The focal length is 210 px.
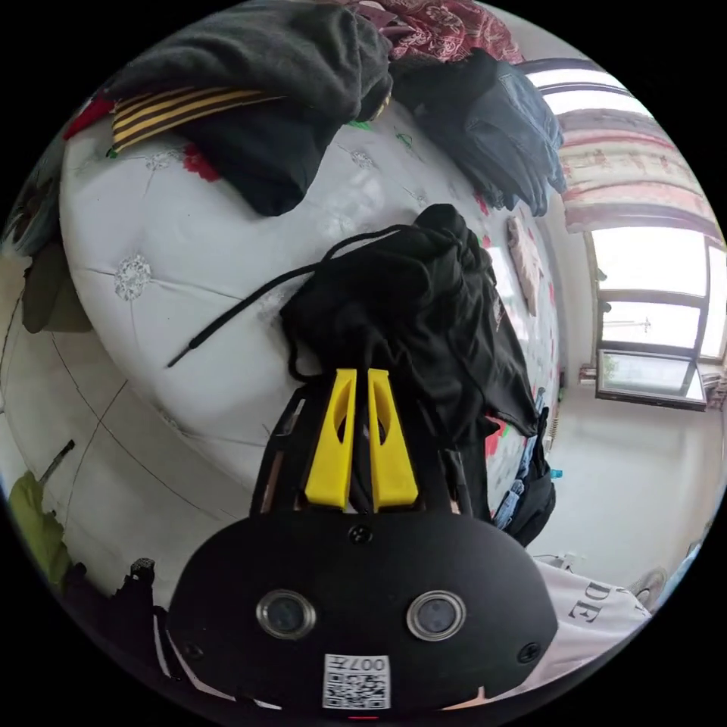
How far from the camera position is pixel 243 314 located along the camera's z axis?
15.0cm

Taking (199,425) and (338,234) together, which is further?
(338,234)

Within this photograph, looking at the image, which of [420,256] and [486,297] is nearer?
[420,256]

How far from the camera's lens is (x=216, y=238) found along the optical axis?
128 millimetres

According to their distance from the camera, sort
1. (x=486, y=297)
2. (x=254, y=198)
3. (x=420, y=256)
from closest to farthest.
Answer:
(x=254, y=198) < (x=420, y=256) < (x=486, y=297)

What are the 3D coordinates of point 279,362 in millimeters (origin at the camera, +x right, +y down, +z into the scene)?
(-73, -7, 171)

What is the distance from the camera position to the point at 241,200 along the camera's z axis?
0.132 metres

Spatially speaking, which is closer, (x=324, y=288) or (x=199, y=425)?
(x=199, y=425)

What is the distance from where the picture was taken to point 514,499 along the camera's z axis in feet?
2.329

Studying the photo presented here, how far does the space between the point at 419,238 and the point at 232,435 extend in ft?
0.811

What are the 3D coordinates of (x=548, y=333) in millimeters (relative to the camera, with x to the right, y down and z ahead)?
(1152, -232, 1026)

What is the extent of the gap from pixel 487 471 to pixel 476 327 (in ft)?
1.354

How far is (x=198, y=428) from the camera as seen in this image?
135 millimetres

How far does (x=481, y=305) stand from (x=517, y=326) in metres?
0.386

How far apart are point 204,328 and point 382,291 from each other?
0.154 metres

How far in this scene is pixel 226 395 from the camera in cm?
14.7

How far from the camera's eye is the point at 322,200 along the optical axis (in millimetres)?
180

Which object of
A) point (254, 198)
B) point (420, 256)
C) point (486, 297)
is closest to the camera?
point (254, 198)

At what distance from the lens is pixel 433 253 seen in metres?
0.188

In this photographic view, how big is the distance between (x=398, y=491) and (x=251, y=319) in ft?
0.522

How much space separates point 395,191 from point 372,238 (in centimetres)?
10.9

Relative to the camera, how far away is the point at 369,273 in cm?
18.2

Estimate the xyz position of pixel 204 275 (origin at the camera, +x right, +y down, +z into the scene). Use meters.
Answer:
(-0.124, -0.074, 0.127)
